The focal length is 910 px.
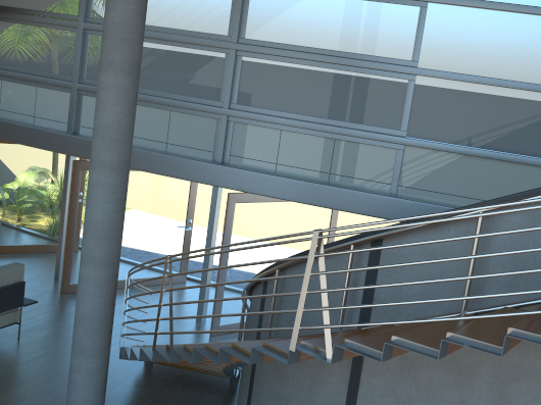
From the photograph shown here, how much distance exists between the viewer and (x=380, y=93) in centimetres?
1156

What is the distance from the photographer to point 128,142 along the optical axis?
28.0ft

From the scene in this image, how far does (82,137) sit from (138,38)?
5002 mm

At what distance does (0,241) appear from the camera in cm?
1492

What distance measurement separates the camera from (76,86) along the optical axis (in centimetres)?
1335

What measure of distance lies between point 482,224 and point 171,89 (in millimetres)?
7281

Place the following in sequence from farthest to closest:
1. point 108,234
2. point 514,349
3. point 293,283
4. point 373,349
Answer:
point 108,234
point 293,283
point 514,349
point 373,349

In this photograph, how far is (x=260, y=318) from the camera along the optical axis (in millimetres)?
8631

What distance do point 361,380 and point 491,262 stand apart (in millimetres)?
1510

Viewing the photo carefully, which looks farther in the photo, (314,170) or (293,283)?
(314,170)

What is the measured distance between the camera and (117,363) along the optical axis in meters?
10.7

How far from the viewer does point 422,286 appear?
6641 mm

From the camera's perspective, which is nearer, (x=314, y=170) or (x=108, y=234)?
(x=108, y=234)

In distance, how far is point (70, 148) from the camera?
1319 cm

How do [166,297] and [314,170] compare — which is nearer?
[314,170]

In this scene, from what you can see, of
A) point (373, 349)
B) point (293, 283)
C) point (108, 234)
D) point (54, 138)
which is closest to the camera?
point (373, 349)

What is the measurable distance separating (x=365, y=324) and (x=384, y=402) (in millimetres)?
1740

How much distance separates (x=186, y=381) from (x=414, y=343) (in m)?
5.55

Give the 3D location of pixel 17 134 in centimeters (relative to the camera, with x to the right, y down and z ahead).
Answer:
(-380, -103, 1369)

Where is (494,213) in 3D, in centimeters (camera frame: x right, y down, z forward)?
(121, 6, 489)

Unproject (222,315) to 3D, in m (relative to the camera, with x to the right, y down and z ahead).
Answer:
(-0.34, 0.80, 6.34)

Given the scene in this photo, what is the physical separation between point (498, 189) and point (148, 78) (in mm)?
5078

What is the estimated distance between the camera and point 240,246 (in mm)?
12213
